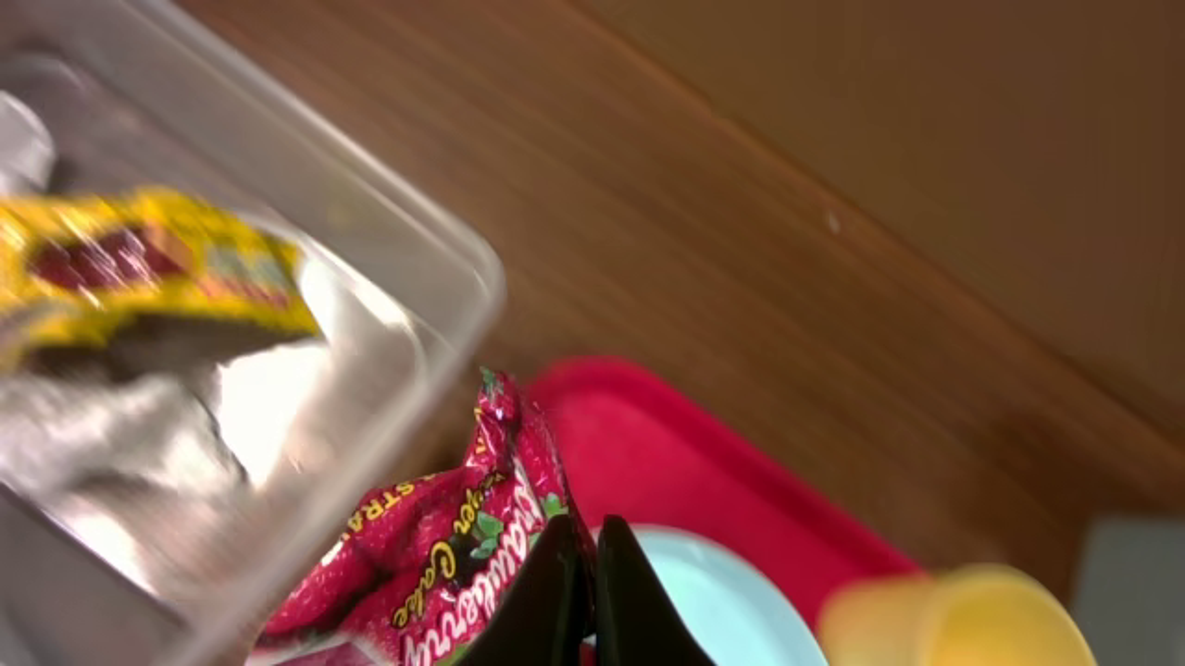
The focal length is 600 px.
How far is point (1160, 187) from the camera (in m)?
0.283
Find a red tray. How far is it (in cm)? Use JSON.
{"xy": [663, 470], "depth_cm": 29.9}
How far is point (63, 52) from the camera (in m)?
0.309
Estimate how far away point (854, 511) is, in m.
0.315
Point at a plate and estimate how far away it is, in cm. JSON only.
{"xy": [743, 620], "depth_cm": 27.3}
